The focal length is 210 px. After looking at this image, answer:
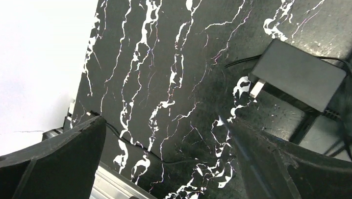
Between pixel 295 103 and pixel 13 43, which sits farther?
pixel 13 43

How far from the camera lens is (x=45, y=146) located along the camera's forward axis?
90 millimetres

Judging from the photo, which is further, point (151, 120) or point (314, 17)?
point (151, 120)

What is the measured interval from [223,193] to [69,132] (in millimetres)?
232

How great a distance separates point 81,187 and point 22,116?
30.8 cm

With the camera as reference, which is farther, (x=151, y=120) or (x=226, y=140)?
(x=151, y=120)

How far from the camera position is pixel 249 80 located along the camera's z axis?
24.9 cm

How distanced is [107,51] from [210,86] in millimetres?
170

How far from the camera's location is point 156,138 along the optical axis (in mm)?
310

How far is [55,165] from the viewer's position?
0.085 m

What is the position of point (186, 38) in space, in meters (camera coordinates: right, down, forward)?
(0.014, -0.080, 0.273)

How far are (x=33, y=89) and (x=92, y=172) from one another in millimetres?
288

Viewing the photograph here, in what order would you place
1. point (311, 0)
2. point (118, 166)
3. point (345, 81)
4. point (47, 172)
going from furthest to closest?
point (118, 166)
point (311, 0)
point (345, 81)
point (47, 172)

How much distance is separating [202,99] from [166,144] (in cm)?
8.5

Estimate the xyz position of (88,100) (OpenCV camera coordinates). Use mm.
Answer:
(-148, 1, 354)

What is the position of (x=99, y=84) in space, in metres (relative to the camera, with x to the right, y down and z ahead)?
(-0.124, -0.024, 0.340)

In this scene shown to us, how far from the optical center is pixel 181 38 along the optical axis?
27.6 centimetres

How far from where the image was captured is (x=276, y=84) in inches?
7.83

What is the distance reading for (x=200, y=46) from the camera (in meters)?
0.268

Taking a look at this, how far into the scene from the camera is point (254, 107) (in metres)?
0.252

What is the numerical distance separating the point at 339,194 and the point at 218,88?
21.2 centimetres

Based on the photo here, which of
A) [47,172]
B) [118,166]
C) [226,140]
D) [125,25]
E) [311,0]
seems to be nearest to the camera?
[47,172]

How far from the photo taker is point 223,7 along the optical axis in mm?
251
